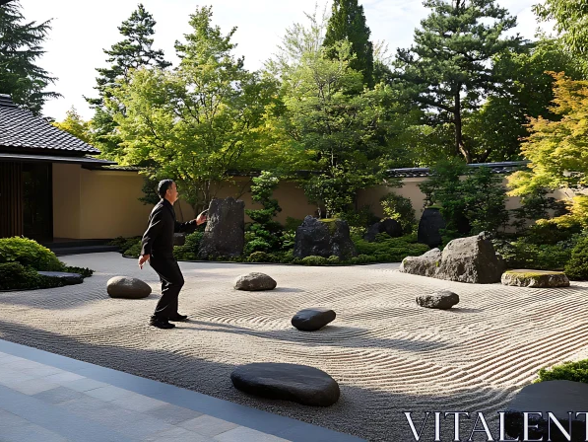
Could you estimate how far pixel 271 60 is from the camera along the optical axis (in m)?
22.2

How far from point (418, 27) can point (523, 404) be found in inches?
924

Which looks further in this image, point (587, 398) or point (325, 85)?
point (325, 85)

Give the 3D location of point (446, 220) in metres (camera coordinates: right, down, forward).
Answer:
(3.97, -0.01, 16.12)

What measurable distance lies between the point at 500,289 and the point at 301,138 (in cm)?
980

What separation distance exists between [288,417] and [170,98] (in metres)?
14.1

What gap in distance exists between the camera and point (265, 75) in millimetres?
17295

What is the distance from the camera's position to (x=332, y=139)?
17.9m

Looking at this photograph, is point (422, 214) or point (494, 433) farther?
point (422, 214)

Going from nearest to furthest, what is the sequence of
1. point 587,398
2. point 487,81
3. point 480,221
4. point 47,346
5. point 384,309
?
point 587,398
point 47,346
point 384,309
point 480,221
point 487,81

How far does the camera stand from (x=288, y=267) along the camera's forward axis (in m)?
12.7

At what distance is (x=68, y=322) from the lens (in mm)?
7011

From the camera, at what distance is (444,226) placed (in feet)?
53.4

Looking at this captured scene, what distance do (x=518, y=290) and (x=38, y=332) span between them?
6.92m

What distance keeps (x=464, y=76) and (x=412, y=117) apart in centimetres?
323

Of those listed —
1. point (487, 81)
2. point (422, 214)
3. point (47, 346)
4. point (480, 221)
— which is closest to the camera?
point (47, 346)

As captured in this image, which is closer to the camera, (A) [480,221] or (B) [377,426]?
(B) [377,426]

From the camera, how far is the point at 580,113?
39.4 ft

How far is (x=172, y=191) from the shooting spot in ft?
22.8

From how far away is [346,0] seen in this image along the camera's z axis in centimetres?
2313

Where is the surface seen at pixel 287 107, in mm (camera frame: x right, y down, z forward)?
(-221, -3566, 19207)

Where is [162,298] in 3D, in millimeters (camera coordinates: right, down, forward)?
(-1478, 865, 6812)

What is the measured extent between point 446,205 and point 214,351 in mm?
11405
